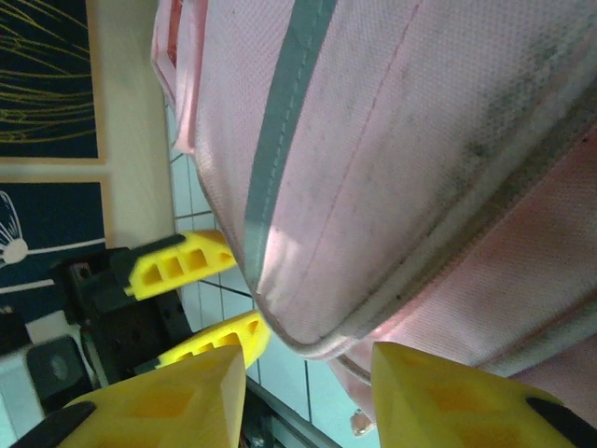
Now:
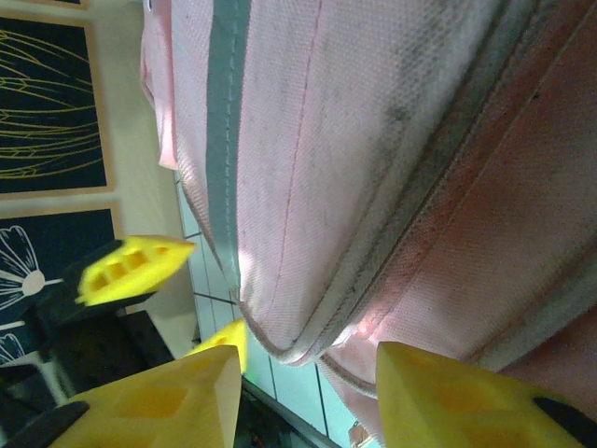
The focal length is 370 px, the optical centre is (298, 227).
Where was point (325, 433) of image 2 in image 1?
[308, 419]
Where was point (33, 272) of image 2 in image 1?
[15, 239]
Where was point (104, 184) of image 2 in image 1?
[96, 156]
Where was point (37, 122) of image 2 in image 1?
[29, 86]
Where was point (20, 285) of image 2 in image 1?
[2, 252]
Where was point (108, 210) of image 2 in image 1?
[98, 183]
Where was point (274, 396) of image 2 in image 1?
[258, 381]
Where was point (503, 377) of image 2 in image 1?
on the gripper
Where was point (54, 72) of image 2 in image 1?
[50, 35]
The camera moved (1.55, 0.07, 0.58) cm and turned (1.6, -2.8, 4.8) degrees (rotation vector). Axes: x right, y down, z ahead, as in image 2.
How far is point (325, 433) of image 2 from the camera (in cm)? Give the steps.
Same point in image 1: (308, 419)
Lens distortion: small
With the camera's turn undone = (308, 419) rotated by (-1.6, 2.8, -4.8) degrees = (343, 431)
Parallax in x = 343 - 325 = 18 px
Pixels from centre = 343 - 298 = 45 px
Depth = (focal length × move right - pixels from centre × move ahead) / parallax = (370 × 1.55 - 45 × 0.58) / 18 = (573.5 - 26.1) / 18 = 547.4 / 18 = 30.4 cm
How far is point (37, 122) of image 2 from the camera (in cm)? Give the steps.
Same point in image 1: (29, 86)
Lens distortion: small
With the camera's turn undone = (29, 86) rotated by (-1.6, 2.8, -4.8) degrees = (48, 123)
Parallax in x = 48 - 37 = 11 px
Pixels from centre = 48 - 298 = -250 px
Depth = (focal length × move right - pixels from centre × move ahead) / parallax = (370 × 1.55 - (-250) × 0.58) / 11 = (573.5 - (-145)) / 11 = 718.5 / 11 = 65.3 cm
